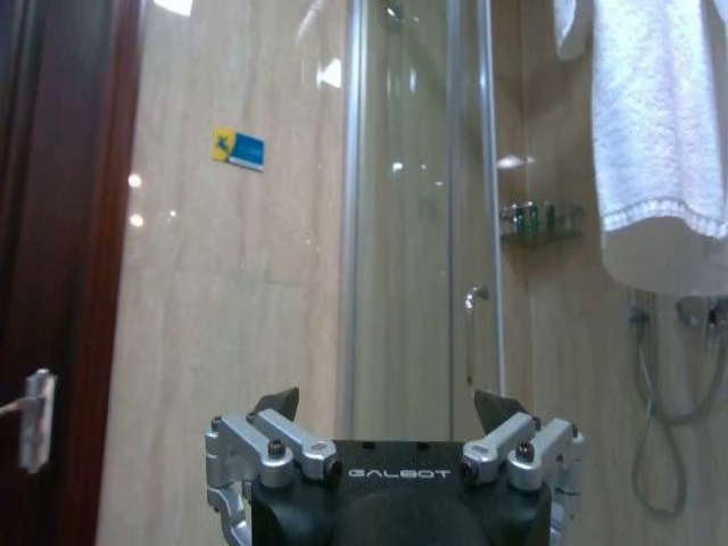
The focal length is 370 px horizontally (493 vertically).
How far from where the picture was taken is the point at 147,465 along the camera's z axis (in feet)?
2.37

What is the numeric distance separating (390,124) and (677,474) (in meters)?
1.09

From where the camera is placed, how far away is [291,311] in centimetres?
91.2

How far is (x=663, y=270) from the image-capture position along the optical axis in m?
0.48

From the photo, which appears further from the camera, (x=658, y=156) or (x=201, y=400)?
(x=201, y=400)

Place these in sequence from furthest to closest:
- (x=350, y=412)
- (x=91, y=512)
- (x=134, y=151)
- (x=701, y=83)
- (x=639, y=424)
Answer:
(x=639, y=424) > (x=350, y=412) > (x=134, y=151) > (x=91, y=512) > (x=701, y=83)

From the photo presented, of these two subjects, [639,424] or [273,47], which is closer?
[273,47]

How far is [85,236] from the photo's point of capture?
2.371ft

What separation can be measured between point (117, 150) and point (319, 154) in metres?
0.46

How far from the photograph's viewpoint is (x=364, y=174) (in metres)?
1.03

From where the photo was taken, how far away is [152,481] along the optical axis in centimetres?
72.4

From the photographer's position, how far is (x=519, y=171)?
4.920ft

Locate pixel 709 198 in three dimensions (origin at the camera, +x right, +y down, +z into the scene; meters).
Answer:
(0.396, -0.067, 0.439)

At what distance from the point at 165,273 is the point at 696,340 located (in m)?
1.38

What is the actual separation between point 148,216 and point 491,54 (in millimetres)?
738

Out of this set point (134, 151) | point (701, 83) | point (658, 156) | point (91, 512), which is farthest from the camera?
point (134, 151)

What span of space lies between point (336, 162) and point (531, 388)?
971 millimetres

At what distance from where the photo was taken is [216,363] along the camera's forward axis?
80.9 centimetres

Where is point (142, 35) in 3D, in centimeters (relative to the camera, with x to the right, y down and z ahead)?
(-49.7, -38.5, 78.9)

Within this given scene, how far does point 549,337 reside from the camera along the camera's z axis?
1380mm

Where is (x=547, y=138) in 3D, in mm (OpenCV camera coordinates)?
(688, -405, 1464)

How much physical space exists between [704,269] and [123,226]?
0.96 m

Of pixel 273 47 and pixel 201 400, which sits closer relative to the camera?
pixel 201 400
